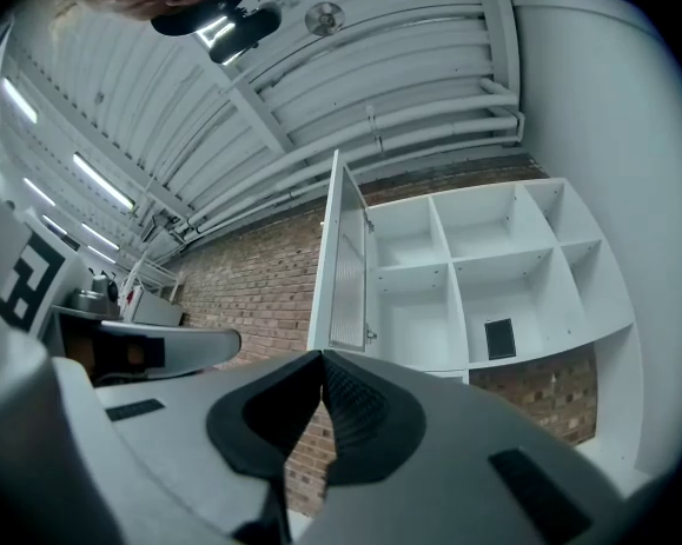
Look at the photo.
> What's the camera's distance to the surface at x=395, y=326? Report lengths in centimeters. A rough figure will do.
The surface at x=395, y=326 has a depth from the camera of 72 cm.
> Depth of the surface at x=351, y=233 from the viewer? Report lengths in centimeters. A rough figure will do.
The surface at x=351, y=233 has a depth from the camera of 51 cm.
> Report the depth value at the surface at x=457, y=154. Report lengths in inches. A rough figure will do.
The surface at x=457, y=154 is at a depth of 42 in.
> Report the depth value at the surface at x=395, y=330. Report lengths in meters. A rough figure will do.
From where the picture was taken, the surface at x=395, y=330 is about 0.72 m away.
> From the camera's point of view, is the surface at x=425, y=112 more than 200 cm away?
No.
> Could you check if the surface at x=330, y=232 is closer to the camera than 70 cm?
Yes.
